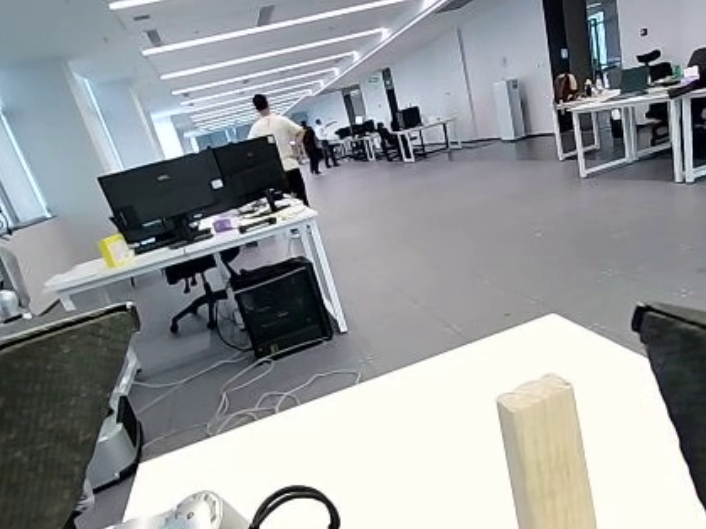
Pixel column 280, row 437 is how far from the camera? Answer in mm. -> 714
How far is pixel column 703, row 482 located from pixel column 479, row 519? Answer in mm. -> 459
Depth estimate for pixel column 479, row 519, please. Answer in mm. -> 475
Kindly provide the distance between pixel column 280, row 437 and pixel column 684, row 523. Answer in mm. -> 493
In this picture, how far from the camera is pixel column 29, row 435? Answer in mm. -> 75
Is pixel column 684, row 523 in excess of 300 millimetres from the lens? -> yes
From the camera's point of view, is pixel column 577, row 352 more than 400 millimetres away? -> yes
